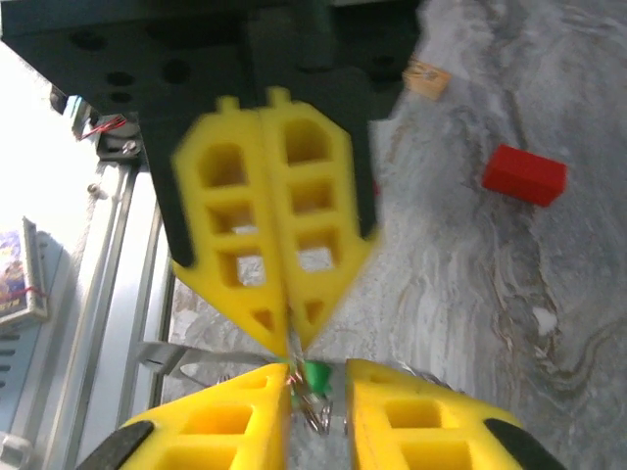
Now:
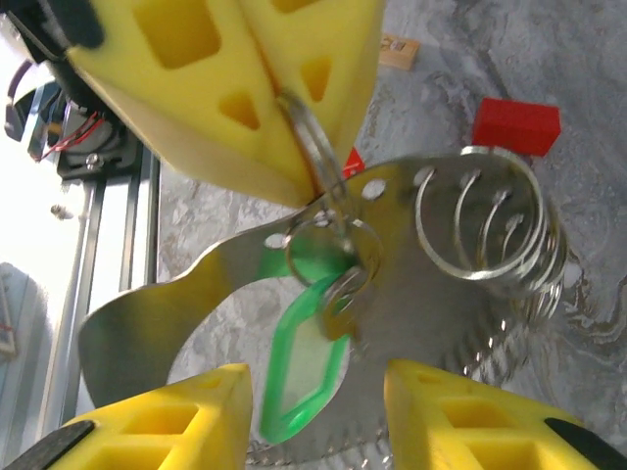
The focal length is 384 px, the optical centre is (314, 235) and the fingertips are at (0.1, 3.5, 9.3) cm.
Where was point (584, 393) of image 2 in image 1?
[536, 429]
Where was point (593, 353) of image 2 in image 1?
[551, 397]
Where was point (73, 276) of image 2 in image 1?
[103, 253]
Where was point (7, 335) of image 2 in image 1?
[42, 300]
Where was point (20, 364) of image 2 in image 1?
[50, 327]
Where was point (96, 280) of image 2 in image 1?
[122, 258]
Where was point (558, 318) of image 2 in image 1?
[528, 361]
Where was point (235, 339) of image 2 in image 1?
[241, 335]
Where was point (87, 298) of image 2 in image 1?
[114, 272]
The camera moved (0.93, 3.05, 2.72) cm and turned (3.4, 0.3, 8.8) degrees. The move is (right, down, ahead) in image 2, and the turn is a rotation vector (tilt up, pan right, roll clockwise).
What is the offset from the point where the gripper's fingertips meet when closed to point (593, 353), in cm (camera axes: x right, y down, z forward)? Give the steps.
In image 1: (551, 397)
Lens distortion: small
Without the rotation = (551, 397) rotated by (-3.4, -0.3, -8.8) degrees = (578, 385)
Shift in y = 385 - 353 = 32 px
Pixels from centre = 385 - 235 = 150 px
Depth = (focal length * move down - pixels from centre * move ahead) / shift = (384 * 3.05 - 150 * 2.72) / 32 = (1171.2 - 408) / 32 = 763.2 / 32 = 23.9 cm
Right of the camera: about 17.6 cm
Down from the camera: about 7.5 cm
From the fingertips = (right, down, depth) - fingertips = (17.6, 7.5, 23.9) - (0.1, 3.5, 9.3) = (17.5, 4.0, 14.6) cm
Between the fingers? no
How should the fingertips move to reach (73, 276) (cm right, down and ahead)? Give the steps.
In image 1: (103, 253)
Lens distortion: small
Without the rotation = (103, 253) rotated by (-3.4, -0.3, -8.8) degrees = (106, 309)
Shift in x = 106 - 73 = 33 px
Pixels from centre = 106 - 314 = -208 px
Depth = (focal length * move right - pixels from centre * move ahead) / shift = (384 * 0.93 - (-208) * 2.72) / 33 = (357.12 - (-565.76)) / 33 = 922.88 / 33 = 28.0 cm
Right of the camera: about -17.8 cm
Down from the camera: about 3.0 cm
From the fingertips = (right, down, depth) - fingertips = (-17.8, 3.0, 28.0) - (0.1, 3.5, 9.3) = (-17.9, -0.5, 18.7) cm
Between the fingers? no
